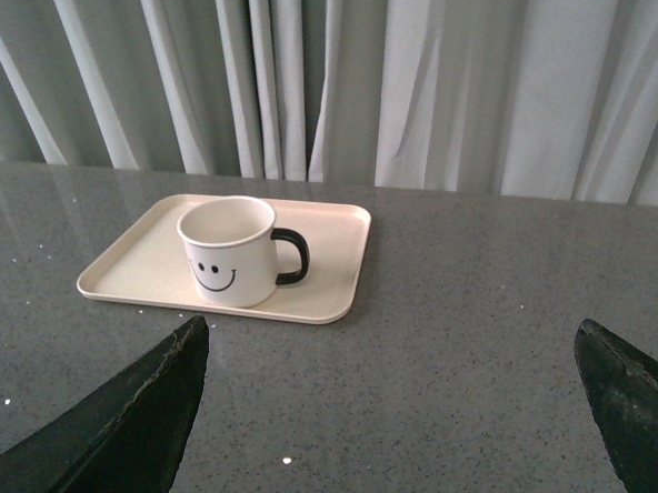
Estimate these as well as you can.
Query: Need the left-right offset of the mug wrt the fingertips. No need to be exact.
Result: left: 5 in
Query: Going 20 in along the direction the fingers point: short of the mug still?
Result: no
